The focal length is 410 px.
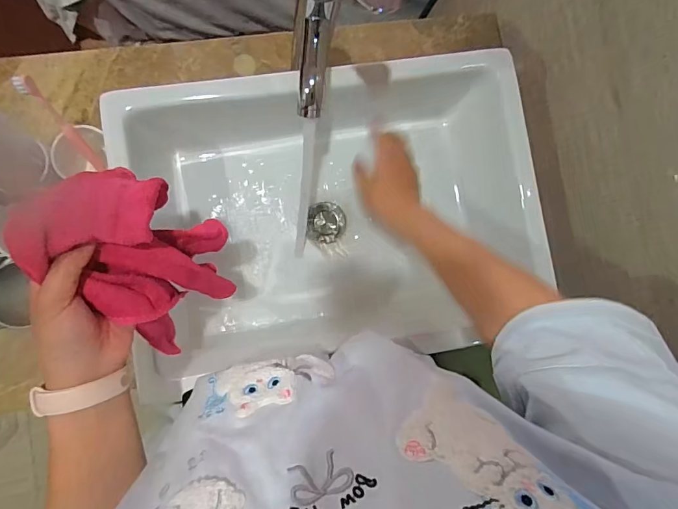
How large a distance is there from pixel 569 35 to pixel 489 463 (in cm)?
57.6

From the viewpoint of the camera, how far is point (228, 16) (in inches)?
35.24

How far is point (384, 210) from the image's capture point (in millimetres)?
485

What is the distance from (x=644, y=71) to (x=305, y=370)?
0.484 m

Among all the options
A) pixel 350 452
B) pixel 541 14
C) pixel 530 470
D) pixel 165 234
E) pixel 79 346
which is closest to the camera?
pixel 530 470

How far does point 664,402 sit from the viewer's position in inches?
10.00

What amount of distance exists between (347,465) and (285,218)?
41.2 centimetres

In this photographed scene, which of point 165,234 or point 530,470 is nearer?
point 530,470

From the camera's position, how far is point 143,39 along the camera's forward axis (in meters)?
0.970

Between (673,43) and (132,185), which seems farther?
(673,43)

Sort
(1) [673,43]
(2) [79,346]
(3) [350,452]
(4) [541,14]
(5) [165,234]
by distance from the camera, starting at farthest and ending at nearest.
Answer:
(4) [541,14], (1) [673,43], (5) [165,234], (2) [79,346], (3) [350,452]

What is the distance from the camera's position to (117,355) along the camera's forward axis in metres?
0.299

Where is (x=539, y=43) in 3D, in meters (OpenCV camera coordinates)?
(0.288, -0.308, 0.612)

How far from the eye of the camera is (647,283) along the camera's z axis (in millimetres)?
519

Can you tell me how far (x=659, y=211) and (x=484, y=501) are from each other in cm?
44.4

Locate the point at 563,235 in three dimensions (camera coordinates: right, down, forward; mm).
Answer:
(328, -30, 640)

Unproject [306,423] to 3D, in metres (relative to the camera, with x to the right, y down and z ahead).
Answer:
(-0.021, 0.099, 0.250)

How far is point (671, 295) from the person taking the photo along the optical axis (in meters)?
0.491

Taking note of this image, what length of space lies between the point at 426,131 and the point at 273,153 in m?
0.235

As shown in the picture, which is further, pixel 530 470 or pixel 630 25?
pixel 630 25

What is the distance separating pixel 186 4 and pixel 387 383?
3.052 ft

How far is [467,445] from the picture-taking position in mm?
207

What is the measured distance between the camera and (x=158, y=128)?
52.2 cm
